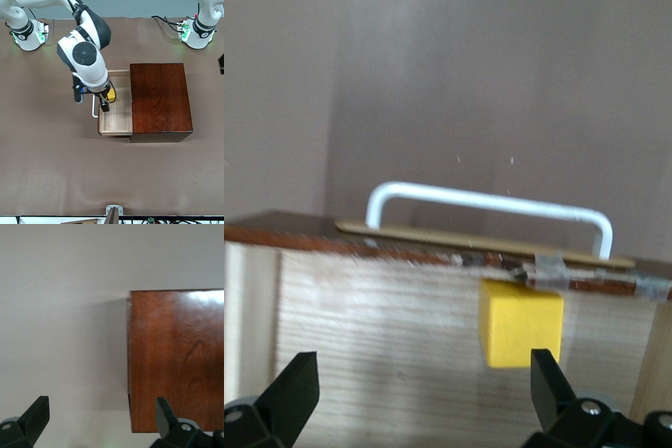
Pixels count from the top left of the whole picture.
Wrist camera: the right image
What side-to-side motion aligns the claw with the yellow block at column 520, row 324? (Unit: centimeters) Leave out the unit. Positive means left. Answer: -5.4
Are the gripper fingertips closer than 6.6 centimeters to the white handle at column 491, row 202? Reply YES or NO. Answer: NO
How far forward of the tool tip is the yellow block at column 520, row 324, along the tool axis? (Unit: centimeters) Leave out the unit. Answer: 5.3
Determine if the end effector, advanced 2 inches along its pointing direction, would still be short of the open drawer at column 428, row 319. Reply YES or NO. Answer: YES
